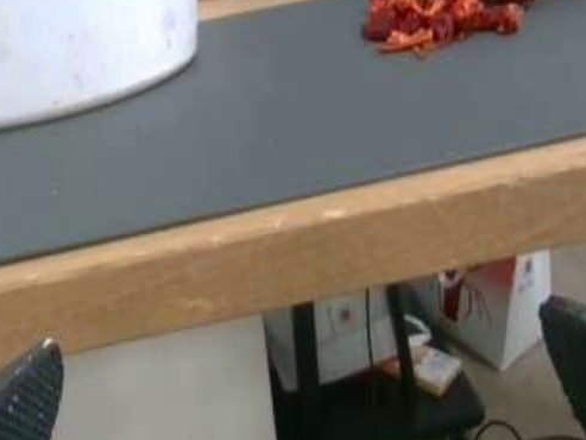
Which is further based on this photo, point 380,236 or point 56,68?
point 56,68

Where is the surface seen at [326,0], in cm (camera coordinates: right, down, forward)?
(2.9, -14.6, 53.2)

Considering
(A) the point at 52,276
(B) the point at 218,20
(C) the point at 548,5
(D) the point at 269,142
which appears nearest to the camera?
(A) the point at 52,276

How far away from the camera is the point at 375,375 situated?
4.295 ft

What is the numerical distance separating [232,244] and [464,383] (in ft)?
3.888

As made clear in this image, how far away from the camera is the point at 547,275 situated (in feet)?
4.769

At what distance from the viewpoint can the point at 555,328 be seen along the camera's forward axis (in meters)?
0.116

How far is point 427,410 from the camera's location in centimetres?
121.0

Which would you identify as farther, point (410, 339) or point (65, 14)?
point (410, 339)

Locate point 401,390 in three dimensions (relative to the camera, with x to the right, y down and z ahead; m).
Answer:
(0.233, 0.279, 1.254)

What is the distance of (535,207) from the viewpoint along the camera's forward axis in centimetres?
18.9

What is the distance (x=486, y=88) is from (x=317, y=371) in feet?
3.329

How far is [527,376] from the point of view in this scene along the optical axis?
136.6 centimetres

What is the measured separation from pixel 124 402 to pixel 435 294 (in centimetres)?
87.4

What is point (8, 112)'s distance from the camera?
30.4 cm

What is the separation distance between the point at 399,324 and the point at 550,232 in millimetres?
1020

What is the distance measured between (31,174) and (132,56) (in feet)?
0.332

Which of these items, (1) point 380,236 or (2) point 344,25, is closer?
(1) point 380,236

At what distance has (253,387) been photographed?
1.016 m

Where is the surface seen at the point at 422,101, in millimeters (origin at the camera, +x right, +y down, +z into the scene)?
(54, -37, 252)

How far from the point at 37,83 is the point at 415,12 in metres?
0.221

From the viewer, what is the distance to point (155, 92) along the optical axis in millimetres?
335

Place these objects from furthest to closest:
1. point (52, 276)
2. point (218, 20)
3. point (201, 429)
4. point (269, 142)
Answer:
point (201, 429), point (218, 20), point (269, 142), point (52, 276)
